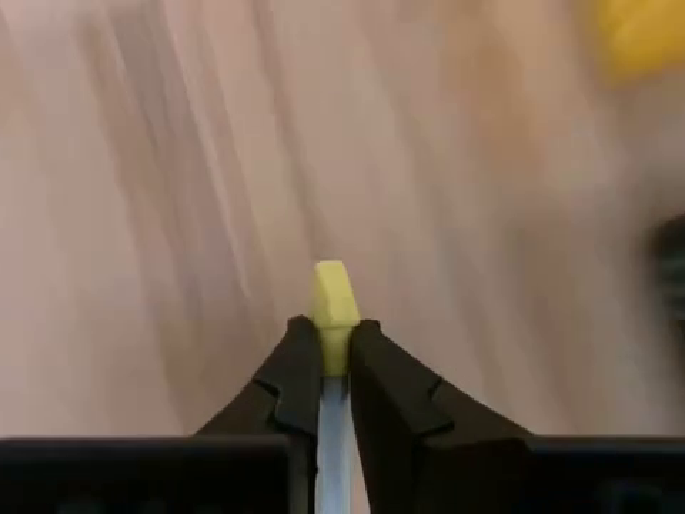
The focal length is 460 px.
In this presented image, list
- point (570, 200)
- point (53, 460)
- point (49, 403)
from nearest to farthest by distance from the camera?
point (53, 460) < point (49, 403) < point (570, 200)

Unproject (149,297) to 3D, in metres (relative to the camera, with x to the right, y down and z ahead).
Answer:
(-0.056, 0.012, 0.129)

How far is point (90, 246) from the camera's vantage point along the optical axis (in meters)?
0.13

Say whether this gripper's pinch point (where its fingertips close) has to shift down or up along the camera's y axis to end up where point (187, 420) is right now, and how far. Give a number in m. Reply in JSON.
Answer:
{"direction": "down", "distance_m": 0.028}

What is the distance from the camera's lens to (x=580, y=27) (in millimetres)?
145

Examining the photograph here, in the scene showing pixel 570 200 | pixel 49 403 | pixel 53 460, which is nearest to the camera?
pixel 53 460

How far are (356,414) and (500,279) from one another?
69 mm

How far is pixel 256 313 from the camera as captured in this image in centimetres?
13.3

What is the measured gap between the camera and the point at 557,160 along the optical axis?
14.5 centimetres

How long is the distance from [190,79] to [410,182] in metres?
0.07

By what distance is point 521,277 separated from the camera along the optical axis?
142mm

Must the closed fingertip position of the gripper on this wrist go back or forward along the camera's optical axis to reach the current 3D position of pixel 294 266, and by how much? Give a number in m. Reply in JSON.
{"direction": "forward", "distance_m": 0.025}

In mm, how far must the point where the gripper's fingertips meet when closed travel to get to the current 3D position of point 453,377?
47

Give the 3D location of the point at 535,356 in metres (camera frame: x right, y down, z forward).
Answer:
(0.056, 0.029, 0.141)

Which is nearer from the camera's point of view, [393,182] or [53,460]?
[53,460]

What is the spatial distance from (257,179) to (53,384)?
84mm

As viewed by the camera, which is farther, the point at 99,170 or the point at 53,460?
the point at 99,170

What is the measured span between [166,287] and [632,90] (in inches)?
5.95

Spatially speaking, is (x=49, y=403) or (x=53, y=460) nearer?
(x=53, y=460)

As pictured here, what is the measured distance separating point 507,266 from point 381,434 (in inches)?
3.16

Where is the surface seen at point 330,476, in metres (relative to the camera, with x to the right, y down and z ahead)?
(-0.003, 0.050, 0.104)

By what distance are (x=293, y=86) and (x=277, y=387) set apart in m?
0.10

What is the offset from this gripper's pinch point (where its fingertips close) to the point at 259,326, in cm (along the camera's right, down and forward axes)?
(-2.3, 0.1, 2.3)

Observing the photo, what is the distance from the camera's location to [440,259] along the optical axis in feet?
0.46

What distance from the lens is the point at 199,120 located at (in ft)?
0.44

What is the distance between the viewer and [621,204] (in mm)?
146

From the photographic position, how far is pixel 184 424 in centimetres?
12.9
